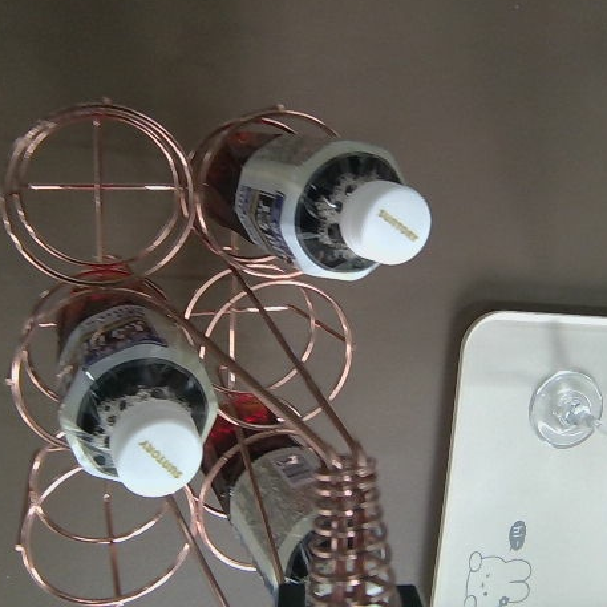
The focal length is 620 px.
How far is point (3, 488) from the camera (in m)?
0.462
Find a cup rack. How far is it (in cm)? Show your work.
Position in the image: (260, 291)
Endpoints: (12, 366), (352, 346)
Size in pixels = √((352 - 12)² + (366 - 346)²) = 341 px
True size ≈ 25.5 cm
Depth = focal length × true size / size in pixels = 620 × 25.5 / 341 = 46.4 cm
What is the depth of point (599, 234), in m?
0.528
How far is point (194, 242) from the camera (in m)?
0.463
